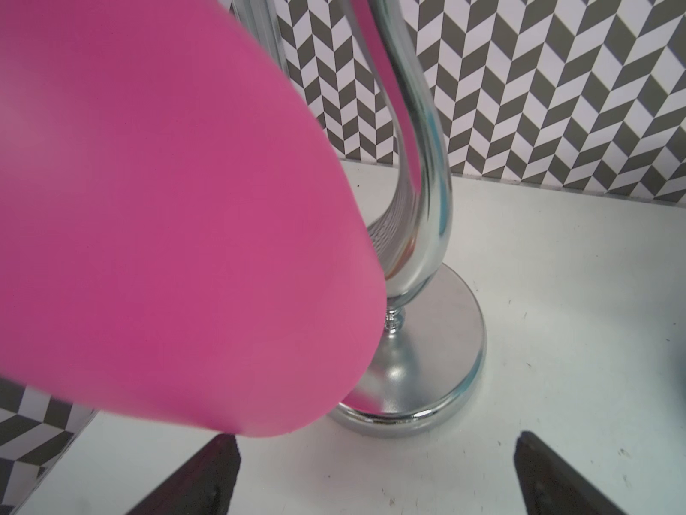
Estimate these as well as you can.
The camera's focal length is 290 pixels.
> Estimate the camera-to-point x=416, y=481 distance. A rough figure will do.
Around 7 in.
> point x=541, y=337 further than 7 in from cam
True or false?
True.
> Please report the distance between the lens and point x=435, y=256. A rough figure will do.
Around 6 in.
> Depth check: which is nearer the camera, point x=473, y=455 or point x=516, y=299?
Point x=473, y=455.
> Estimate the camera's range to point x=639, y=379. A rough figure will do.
Around 8 in.
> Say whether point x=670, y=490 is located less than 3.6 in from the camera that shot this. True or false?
False.
